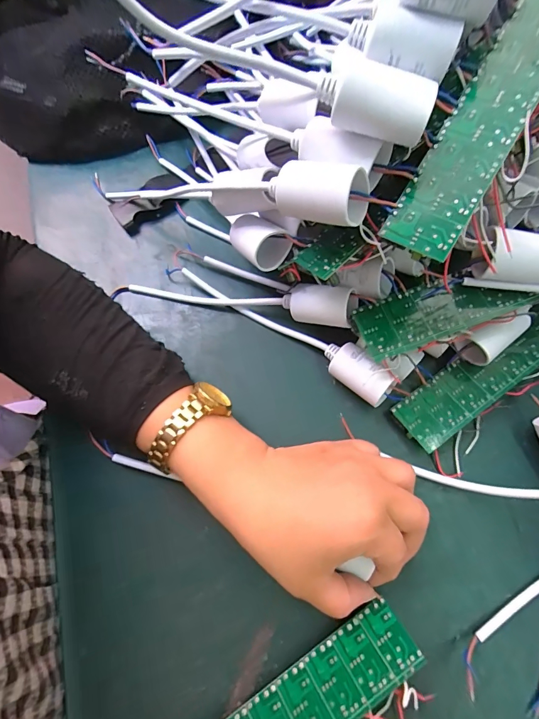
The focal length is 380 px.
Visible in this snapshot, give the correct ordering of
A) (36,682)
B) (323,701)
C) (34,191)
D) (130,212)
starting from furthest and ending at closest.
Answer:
(34,191)
(130,212)
(323,701)
(36,682)

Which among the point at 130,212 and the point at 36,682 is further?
the point at 130,212

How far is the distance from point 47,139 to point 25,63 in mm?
57

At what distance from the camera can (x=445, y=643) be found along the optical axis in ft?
0.779

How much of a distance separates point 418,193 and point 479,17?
0.268 feet

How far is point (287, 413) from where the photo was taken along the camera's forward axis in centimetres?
28.0

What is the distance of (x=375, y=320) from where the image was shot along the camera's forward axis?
241mm

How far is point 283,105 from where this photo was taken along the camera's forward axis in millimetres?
215

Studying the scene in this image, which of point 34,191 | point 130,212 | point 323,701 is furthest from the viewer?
point 34,191

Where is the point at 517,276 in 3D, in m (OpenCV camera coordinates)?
(0.148, -0.049, 0.225)

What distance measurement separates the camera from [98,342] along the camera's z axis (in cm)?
23.1

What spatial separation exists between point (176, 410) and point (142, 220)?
7.76 inches

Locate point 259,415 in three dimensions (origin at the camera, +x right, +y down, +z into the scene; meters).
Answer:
(-0.008, 0.042, 0.280)

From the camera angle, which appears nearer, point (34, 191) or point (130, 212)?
point (130, 212)

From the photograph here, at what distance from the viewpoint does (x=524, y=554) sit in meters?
0.247

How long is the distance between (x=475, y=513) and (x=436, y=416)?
2.74 inches

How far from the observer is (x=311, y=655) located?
0.226 metres

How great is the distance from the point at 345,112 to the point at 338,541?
0.668ft

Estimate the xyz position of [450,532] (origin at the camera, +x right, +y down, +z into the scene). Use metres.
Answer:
(0.121, 0.116, 0.254)

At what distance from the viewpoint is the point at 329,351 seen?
27.6 cm

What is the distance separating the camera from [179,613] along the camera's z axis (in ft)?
0.798

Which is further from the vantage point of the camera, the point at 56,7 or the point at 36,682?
the point at 56,7

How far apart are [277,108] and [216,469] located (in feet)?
0.683
